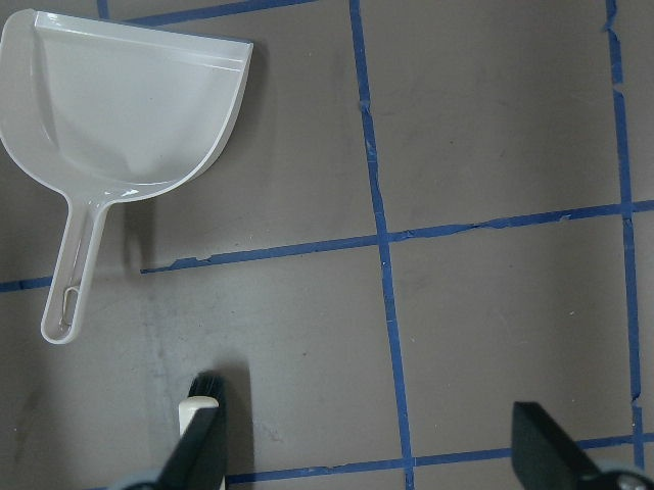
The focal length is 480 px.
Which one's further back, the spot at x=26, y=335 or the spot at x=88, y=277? spot at x=26, y=335
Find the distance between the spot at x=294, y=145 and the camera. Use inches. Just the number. 18.5
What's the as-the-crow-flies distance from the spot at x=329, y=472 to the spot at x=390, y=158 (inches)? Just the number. 13.2
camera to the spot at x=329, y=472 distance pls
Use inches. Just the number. 19.9
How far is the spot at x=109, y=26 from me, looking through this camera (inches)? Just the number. 18.1
